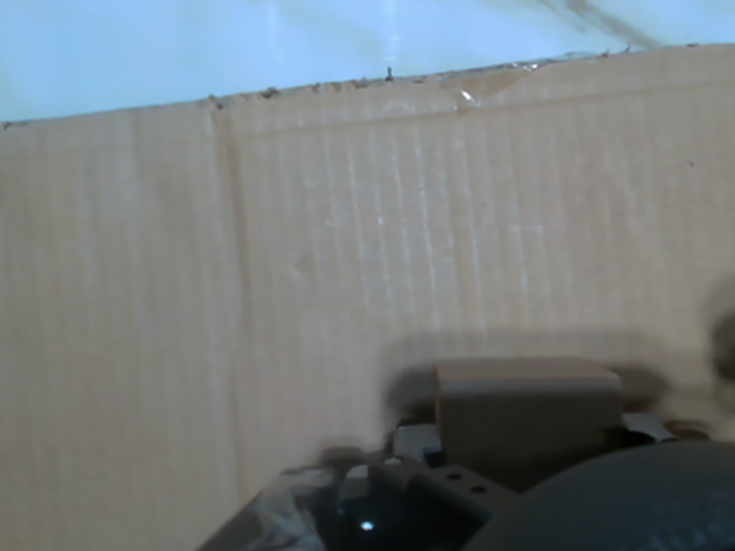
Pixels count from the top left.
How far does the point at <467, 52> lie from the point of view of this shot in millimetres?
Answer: Roughly 245mm.
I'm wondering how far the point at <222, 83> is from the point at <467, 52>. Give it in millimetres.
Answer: Roughly 87mm.
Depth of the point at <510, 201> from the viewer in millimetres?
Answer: Roughly 240mm.
